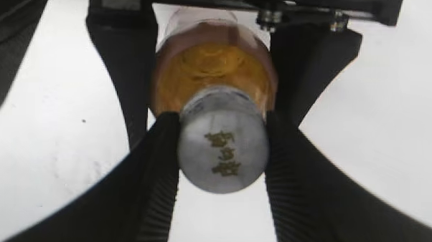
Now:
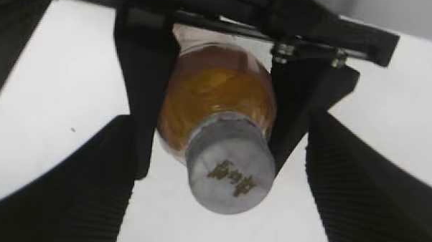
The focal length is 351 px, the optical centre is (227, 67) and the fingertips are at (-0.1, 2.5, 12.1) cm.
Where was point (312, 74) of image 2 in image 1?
[310, 42]
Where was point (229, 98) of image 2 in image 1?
[223, 74]
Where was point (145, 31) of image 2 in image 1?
[122, 13]
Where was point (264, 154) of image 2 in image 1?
[254, 125]
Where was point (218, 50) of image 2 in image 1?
[207, 26]
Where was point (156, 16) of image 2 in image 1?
out of view
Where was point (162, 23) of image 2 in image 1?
[139, 4]
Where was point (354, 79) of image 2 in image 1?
[357, 42]
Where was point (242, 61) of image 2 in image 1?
[232, 35]
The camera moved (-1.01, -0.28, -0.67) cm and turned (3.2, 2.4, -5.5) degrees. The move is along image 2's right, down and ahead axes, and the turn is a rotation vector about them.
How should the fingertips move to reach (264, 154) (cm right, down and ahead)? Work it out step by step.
In image 1: (254, 125)
Lens distortion: small
Without the rotation = (254, 125) rotated by (-3.2, -2.4, 5.5) degrees = (233, 147)
Parallax in x = 233 - 264 = -31 px
Pixels from centre = 233 - 227 = 6 px
Depth = (focal length * move right - pixels from centre * move ahead) / parallax = (351 * (-1.01) - 6 * (-0.67)) / (-31) = (-354.51 - (-4.02)) / (-31) = -350.49 / (-31) = 11.3 cm
Right of the camera = (x - centre x) * depth / focal length = (264 - 227) * 11.3 / 351 = 1.2 cm
Down from the camera = (y - centre y) * depth / focal length = (154 - 67) * 11.3 / 351 = 2.8 cm
From the fingertips = (right, down, depth) - fingertips = (1.2, 2.8, 11.3) - (-0.1, 2.5, 12.1) = (1.3, 0.3, -0.8) cm
Would closing now pinch that exact spot? yes
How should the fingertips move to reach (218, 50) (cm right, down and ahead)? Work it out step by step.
In image 1: (207, 26)
Lens distortion: small
Without the rotation = (207, 26) rotated by (-3.2, -2.4, 5.5) degrees = (195, 43)
Parallax in x = 195 - 218 = -23 px
Pixels from centre = 195 - 227 = -32 px
Depth = (focal length * move right - pixels from centre * move ahead) / parallax = (351 * (-1.01) - (-32) * (-0.67)) / (-23) = (-354.51 - 21.44) / (-23) = -375.95 / (-23) = 16.3 cm
Right of the camera = (x - centre x) * depth / focal length = (218 - 227) * 16.3 / 351 = -0.4 cm
Down from the camera = (y - centre y) * depth / focal length = (50 - 67) * 16.3 / 351 = -0.8 cm
From the fingertips = (right, down, depth) - fingertips = (-0.4, -0.8, 16.3) - (-0.1, 2.5, 12.1) = (-0.3, -3.3, 4.2) cm
Would closing now pinch that exact spot? no
